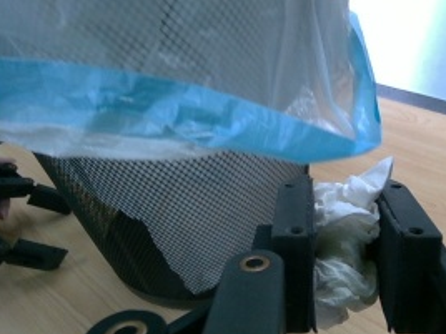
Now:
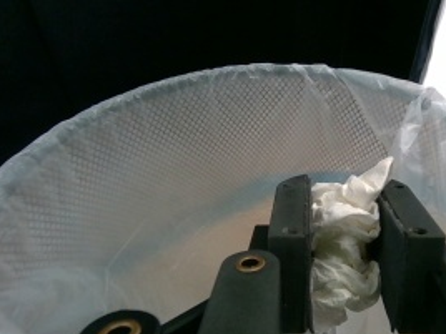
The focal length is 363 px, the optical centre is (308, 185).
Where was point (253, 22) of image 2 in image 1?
hidden
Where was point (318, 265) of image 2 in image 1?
moved
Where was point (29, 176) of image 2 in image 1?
out of view
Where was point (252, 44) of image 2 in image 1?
hidden
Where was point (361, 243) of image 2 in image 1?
moved
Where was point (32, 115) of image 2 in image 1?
out of view
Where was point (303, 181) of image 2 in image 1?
on the gripper
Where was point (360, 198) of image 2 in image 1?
moved
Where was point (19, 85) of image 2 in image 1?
out of view
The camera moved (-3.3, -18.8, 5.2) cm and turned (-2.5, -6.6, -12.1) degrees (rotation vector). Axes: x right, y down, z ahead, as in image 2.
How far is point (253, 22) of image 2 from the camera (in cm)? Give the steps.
In image 1: hidden, so can't triangulate
Depth ≈ 130.6 cm
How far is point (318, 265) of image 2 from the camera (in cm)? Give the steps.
In image 1: it moved, so can't triangulate
Depth ≈ 9.4 cm
